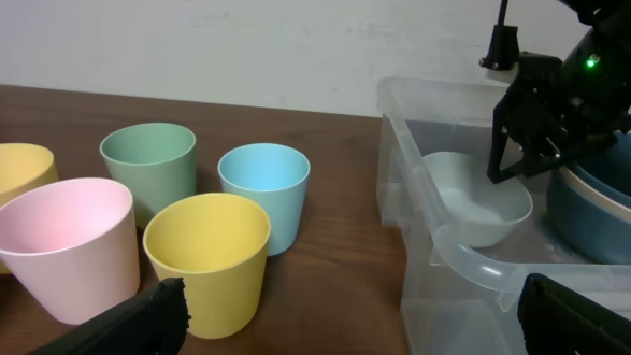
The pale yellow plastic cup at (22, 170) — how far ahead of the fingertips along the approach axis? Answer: About 17.7 cm
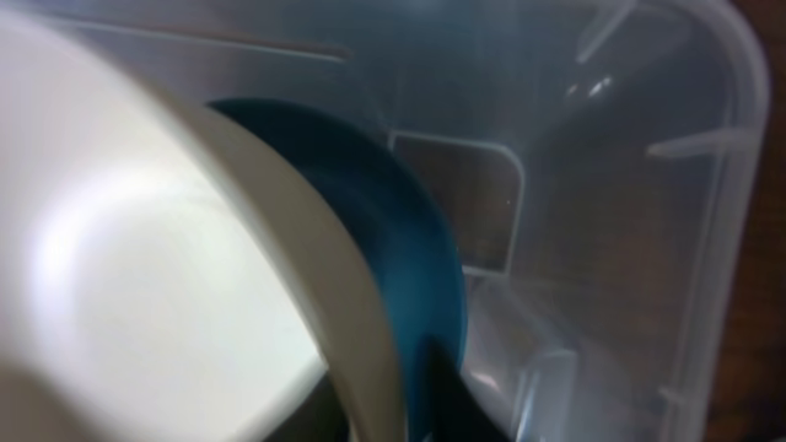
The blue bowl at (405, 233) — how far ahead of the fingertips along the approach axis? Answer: About 6.4 cm
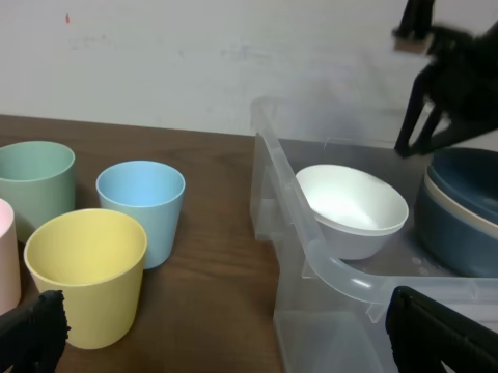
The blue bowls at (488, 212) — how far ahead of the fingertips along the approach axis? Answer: About 18.7 cm
